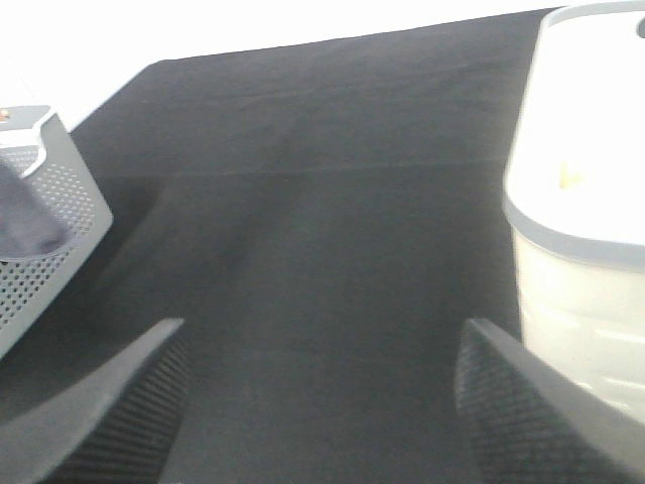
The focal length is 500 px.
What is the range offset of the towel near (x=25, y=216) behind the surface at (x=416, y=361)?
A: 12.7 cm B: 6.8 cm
A: 12.7 cm

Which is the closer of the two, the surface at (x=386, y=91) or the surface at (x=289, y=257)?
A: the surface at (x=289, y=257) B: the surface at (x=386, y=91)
A: the surface at (x=289, y=257)

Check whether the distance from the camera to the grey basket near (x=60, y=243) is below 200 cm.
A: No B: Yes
B: Yes

